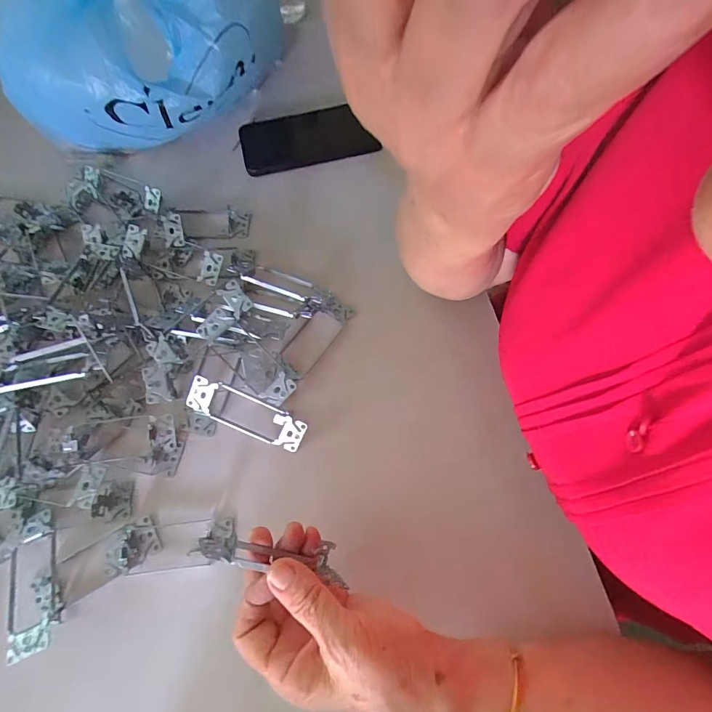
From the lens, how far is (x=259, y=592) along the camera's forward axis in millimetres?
274

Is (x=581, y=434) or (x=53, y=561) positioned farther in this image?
(x=53, y=561)

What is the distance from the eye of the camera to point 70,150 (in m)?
0.508

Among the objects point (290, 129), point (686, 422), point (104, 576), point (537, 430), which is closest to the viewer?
point (686, 422)

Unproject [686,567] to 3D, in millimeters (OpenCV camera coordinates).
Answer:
(170, 108, 212)

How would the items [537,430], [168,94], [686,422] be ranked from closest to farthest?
[686,422]
[537,430]
[168,94]

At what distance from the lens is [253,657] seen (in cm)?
25.7

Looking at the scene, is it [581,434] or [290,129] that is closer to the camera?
[581,434]

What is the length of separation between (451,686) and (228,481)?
228mm

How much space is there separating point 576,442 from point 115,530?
0.372 meters

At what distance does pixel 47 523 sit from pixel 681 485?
1.510 feet

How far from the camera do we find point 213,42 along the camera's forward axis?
1.350 ft

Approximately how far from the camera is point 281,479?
1.223ft

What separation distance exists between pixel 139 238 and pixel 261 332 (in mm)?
172

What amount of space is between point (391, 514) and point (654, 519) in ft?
0.652

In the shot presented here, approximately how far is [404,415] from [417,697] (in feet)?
0.678

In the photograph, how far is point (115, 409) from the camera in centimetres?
38.9

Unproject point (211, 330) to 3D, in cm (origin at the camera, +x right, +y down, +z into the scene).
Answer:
(-13.7, -2.4, 39.3)

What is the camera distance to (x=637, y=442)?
23.0cm

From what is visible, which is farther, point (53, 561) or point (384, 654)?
point (53, 561)

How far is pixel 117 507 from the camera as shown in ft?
1.198

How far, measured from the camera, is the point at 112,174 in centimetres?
48.7

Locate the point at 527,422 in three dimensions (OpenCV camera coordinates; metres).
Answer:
(0.120, 0.047, 0.290)
